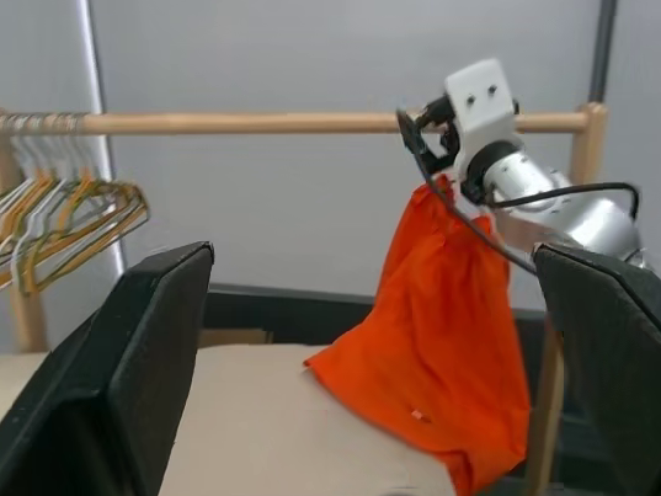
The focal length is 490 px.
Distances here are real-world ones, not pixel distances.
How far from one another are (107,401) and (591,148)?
24.31 inches

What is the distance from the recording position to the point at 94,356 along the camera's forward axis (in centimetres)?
6.6

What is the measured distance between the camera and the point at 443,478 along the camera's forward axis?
47.8 cm

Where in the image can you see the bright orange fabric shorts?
(436, 339)

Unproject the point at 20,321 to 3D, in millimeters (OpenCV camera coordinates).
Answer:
(-507, 121, 786)

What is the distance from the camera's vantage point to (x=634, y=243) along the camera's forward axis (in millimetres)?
354

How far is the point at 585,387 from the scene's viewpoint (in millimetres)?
88

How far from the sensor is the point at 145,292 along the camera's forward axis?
0.249 feet

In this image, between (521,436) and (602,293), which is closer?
(602,293)

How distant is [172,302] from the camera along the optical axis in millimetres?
81

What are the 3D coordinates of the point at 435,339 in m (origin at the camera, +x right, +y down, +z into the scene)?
(0.126, 0.110, 0.587)

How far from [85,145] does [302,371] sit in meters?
0.46

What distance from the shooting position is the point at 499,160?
0.41 metres

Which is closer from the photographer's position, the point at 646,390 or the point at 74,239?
the point at 646,390

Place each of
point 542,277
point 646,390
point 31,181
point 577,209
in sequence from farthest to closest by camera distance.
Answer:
point 31,181
point 577,209
point 542,277
point 646,390

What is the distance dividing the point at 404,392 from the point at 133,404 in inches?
21.86

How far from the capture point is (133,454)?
0.07m

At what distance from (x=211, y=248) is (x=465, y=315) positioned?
510 millimetres
